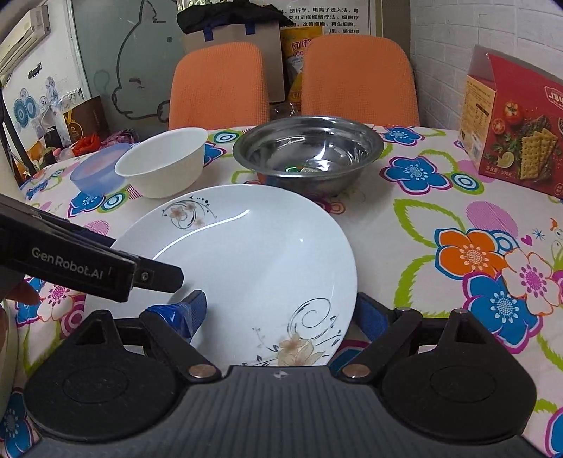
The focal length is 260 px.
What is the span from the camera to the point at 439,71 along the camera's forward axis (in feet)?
2.27

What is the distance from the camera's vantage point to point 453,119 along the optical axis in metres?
0.67

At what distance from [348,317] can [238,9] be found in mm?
1162

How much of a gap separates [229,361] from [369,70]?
83.2 cm

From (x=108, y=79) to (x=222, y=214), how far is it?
169.1cm

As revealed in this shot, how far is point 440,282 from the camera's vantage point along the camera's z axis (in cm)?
16.0

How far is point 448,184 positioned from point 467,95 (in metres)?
0.17

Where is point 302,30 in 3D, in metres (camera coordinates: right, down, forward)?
(0.087, -0.878, 0.908)

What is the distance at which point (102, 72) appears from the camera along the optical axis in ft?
3.73

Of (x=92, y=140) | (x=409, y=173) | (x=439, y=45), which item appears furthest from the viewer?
(x=92, y=140)

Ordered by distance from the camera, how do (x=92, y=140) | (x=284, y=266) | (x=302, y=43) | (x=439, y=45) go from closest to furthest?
(x=284, y=266), (x=439, y=45), (x=302, y=43), (x=92, y=140)

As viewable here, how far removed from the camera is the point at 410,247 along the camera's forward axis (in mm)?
187

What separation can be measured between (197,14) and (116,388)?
1.25 meters

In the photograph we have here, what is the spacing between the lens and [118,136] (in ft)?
4.19

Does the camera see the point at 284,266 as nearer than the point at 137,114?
Yes

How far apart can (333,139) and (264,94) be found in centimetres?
55.9

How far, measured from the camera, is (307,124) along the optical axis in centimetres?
27.9

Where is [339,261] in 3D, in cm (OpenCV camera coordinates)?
(3.2, 1.7, 14.4)

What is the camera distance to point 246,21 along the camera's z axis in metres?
0.80

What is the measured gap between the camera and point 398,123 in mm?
716

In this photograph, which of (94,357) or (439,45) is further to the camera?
(439,45)

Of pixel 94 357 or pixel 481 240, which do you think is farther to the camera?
pixel 481 240

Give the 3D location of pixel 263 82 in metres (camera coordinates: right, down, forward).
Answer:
(-0.057, -0.444, 0.703)
